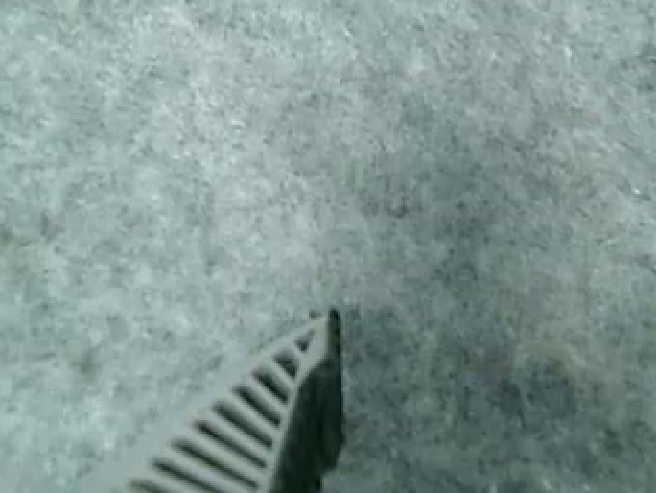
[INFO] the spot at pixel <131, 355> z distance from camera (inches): 5.5
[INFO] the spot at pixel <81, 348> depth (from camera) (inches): 5.4
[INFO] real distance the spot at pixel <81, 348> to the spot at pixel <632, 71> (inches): 4.4
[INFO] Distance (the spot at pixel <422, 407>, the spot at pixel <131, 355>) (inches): 1.9
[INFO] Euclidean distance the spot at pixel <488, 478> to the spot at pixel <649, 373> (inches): 1.4
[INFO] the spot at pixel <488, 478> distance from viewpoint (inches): 5.7
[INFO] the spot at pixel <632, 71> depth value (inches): 6.5
